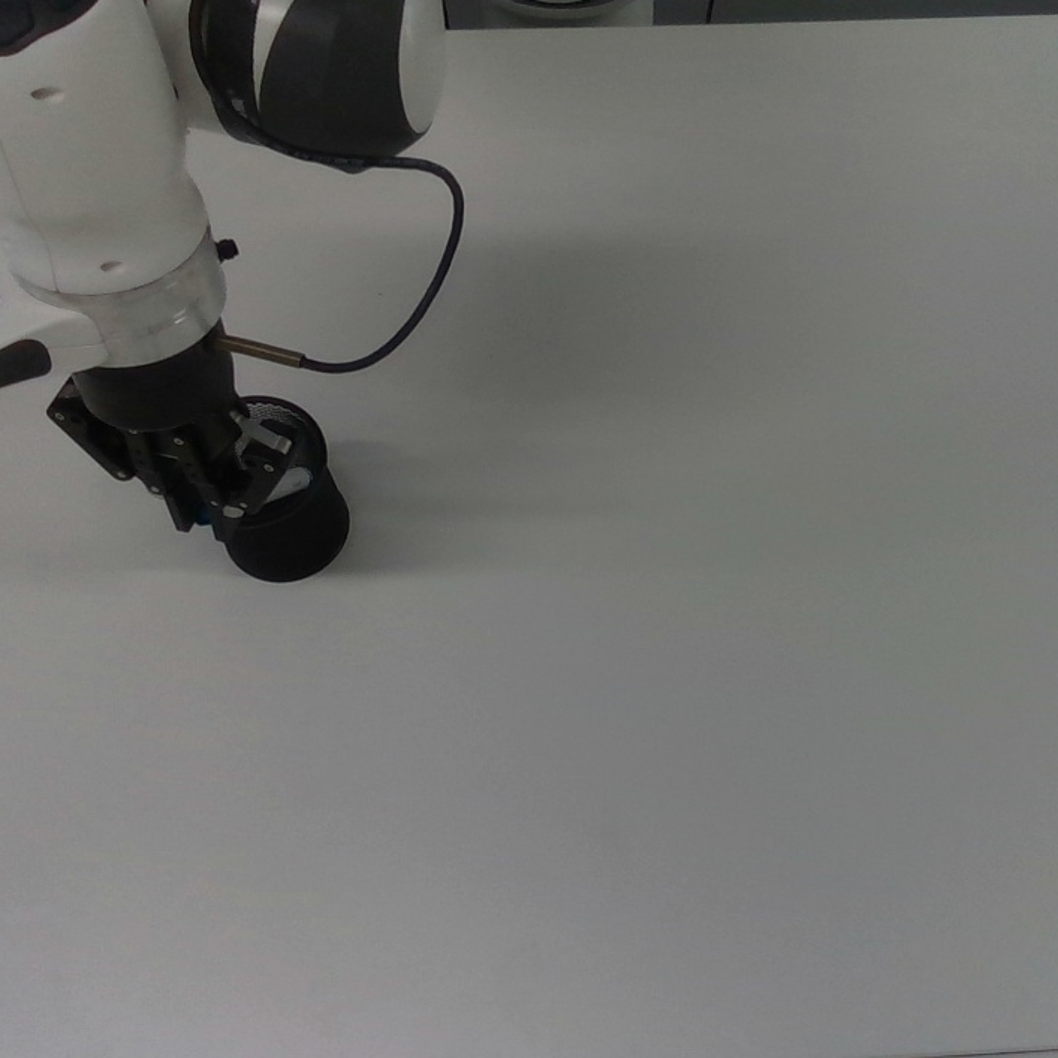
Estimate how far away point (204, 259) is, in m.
0.598
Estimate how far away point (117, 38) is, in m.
0.496
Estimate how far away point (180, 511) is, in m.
0.766
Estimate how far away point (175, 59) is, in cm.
56.4
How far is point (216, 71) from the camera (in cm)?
56.3
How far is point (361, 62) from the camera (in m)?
0.555
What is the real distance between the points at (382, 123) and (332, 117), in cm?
2.2
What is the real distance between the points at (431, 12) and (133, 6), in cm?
12.6
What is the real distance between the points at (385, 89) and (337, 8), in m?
0.036
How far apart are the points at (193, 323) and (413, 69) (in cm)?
15.5
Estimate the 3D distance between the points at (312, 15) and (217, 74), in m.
0.050
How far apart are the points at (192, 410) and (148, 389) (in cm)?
2.9
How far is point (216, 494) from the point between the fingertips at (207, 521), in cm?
5.7
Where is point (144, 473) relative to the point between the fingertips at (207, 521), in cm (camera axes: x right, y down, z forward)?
-1.7, -2.6, -5.0
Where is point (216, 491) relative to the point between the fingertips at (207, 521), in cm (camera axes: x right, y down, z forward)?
2.4, -1.6, -5.3
